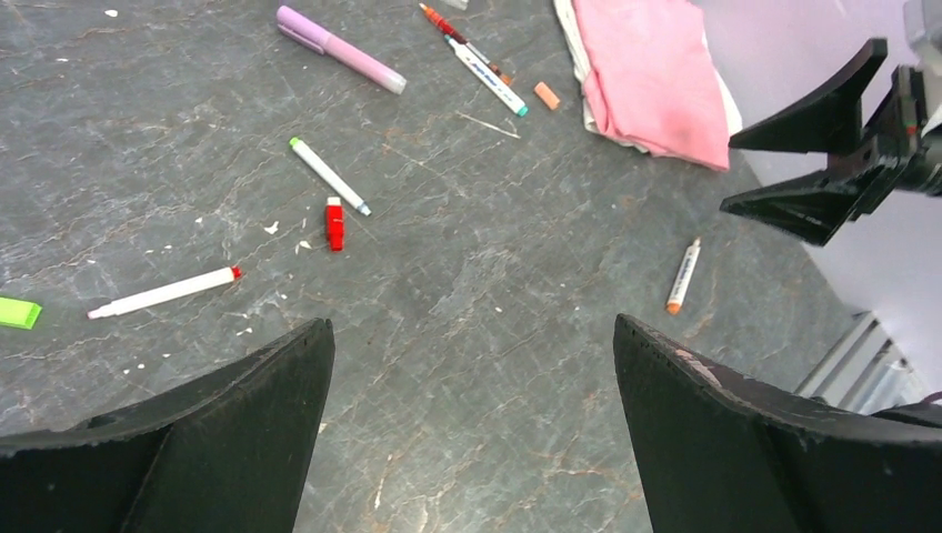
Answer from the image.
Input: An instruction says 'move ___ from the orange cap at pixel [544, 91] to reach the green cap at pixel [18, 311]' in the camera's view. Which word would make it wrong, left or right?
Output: Right.
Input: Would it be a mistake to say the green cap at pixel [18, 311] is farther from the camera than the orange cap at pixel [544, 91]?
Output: Yes.
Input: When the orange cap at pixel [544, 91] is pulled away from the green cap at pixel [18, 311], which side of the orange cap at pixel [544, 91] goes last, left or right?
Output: Left.
